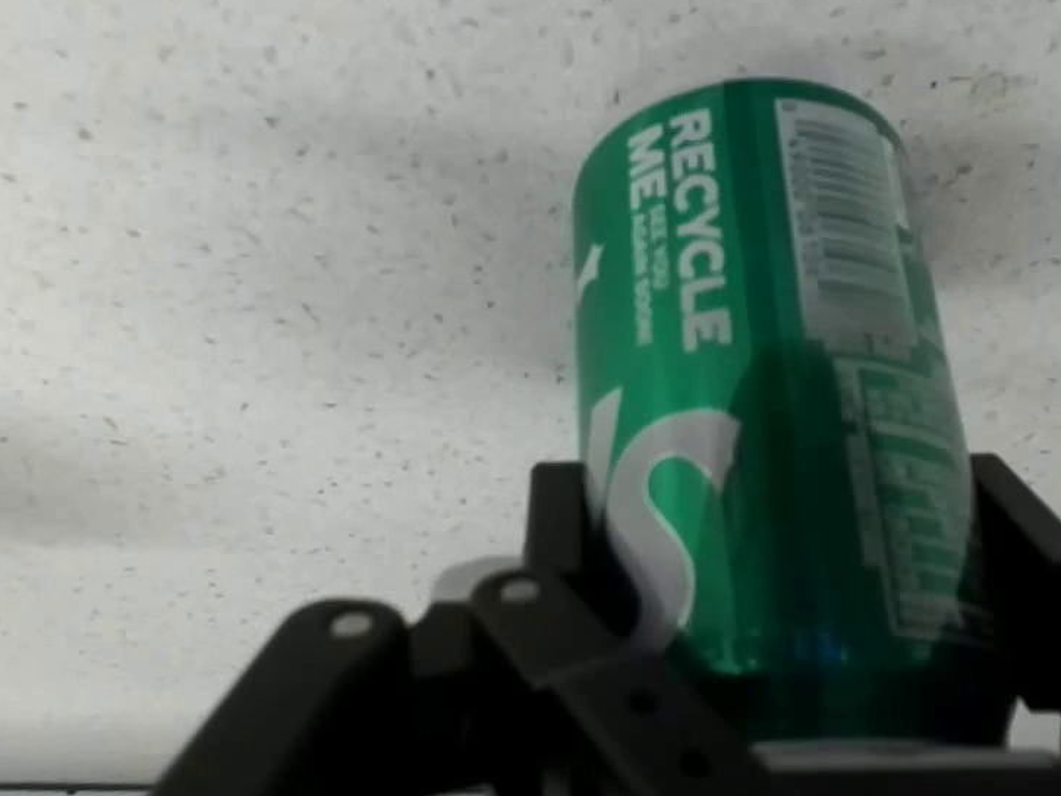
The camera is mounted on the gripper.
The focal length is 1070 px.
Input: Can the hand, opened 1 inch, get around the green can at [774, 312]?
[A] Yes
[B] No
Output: [B] No
